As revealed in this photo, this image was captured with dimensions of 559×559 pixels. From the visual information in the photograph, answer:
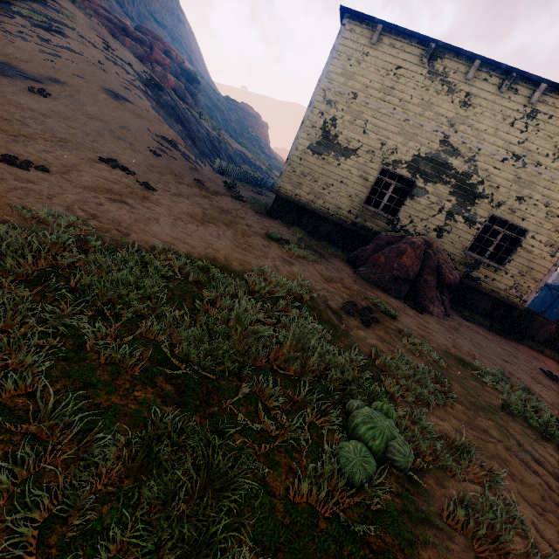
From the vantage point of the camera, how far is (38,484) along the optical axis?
1039 millimetres

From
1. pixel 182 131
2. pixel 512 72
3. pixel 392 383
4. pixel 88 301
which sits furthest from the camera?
pixel 182 131

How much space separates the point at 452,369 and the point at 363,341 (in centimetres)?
165

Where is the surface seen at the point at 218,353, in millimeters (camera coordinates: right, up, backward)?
(-445, -541, -2049)

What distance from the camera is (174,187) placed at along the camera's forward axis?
8242 mm

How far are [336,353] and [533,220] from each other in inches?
412

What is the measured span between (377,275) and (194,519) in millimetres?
7095

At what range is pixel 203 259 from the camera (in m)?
3.93

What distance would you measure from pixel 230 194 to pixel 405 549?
41.2ft

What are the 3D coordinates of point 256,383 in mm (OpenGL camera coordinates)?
(-174, -778, -2102)

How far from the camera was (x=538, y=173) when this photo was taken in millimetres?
8961

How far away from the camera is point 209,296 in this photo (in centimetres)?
291

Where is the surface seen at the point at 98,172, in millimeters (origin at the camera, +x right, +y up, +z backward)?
(-3703, 2186, -5711)

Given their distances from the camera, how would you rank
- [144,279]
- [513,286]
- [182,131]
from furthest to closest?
1. [182,131]
2. [513,286]
3. [144,279]

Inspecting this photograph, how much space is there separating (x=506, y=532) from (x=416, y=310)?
5632mm

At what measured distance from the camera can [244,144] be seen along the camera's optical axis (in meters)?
52.1

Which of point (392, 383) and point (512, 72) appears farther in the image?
point (512, 72)

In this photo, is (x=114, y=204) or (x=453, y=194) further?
(x=453, y=194)

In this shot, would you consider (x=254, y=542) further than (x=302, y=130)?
No

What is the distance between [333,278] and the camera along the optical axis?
633cm

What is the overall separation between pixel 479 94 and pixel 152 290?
38.0 feet

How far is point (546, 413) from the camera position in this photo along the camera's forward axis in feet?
12.8

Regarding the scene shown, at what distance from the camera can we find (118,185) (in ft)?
18.4
